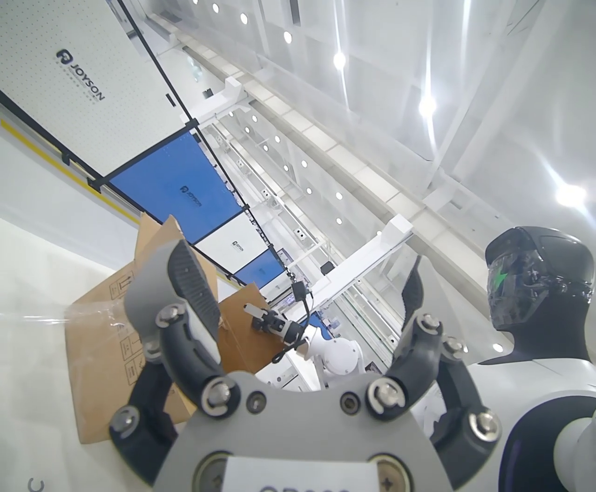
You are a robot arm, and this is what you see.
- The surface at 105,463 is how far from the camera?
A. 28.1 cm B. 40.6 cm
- A. 28.1 cm
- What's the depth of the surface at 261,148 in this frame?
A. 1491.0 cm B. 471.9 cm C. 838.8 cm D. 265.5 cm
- C. 838.8 cm
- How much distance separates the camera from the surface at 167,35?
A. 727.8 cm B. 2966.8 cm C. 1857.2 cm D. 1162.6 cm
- A. 727.8 cm
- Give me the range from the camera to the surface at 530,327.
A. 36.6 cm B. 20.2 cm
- A. 36.6 cm
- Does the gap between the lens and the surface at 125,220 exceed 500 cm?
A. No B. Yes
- A. No
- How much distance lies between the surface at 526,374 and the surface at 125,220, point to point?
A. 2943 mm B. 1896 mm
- A. 2943 mm
